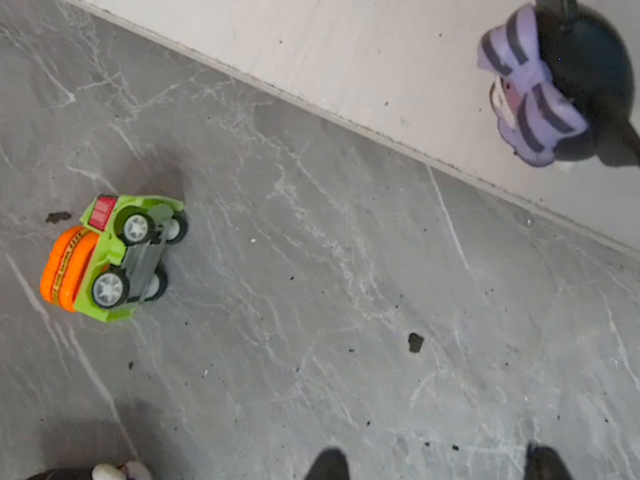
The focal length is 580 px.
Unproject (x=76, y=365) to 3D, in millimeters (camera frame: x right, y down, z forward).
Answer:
(-94, 45, 272)

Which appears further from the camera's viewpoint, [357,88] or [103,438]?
[103,438]

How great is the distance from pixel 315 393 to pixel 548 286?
0.336 ft

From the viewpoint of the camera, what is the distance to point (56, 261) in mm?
246

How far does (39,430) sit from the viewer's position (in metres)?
0.275

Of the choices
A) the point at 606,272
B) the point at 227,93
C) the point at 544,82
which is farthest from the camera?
the point at 227,93

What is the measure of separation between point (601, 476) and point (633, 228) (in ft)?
0.362

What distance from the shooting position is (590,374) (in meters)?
0.228

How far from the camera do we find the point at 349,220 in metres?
0.249

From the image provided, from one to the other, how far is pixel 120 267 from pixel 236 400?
0.067 meters

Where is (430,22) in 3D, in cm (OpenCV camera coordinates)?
(3.5, -6.5, 17.8)

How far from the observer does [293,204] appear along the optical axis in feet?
0.833

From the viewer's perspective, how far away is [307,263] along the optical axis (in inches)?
9.94

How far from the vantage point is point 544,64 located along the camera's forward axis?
0.118 metres

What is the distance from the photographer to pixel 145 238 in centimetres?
23.8

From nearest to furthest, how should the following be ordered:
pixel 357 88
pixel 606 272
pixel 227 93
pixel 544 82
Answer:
pixel 544 82
pixel 357 88
pixel 606 272
pixel 227 93

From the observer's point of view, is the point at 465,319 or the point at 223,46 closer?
the point at 223,46

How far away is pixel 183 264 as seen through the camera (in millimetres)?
263

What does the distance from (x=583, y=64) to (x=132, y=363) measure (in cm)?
21.4

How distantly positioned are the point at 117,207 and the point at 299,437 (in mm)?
109

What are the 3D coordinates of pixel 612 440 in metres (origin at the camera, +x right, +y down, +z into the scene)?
(0.116, 0.074, 0.226)

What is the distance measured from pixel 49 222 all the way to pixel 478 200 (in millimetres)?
181
